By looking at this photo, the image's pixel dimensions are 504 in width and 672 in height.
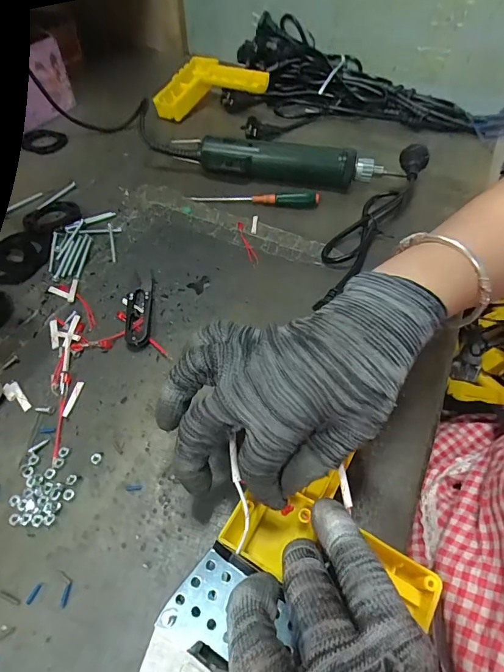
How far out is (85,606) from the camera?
0.223 meters

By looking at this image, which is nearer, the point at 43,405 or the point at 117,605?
the point at 117,605

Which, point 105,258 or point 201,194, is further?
point 201,194

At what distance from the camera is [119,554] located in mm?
238

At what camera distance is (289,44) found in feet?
2.103

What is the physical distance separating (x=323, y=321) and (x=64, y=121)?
52.4 cm

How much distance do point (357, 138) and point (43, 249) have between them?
0.451m

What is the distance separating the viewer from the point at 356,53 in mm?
627

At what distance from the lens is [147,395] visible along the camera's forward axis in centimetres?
30.5

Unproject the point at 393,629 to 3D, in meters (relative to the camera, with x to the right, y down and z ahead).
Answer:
(0.056, 0.116, 0.153)

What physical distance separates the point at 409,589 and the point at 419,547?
0.254 ft

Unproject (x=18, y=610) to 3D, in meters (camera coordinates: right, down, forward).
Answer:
(-0.134, 0.157, 0.222)

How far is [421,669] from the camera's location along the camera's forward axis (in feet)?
0.467

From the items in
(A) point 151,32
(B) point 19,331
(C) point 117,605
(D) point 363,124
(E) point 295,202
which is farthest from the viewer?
(A) point 151,32

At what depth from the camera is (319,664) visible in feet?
0.488

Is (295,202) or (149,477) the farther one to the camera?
(295,202)

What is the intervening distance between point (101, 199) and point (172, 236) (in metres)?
0.113

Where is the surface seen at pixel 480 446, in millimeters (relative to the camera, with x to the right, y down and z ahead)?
(212, 102, 360)

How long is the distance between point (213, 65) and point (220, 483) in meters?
0.599

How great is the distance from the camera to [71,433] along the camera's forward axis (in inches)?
11.19

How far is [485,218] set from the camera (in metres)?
0.264

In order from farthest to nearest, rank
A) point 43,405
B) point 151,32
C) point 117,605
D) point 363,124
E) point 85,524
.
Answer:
point 151,32
point 363,124
point 43,405
point 85,524
point 117,605

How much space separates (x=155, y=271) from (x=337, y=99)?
432 millimetres
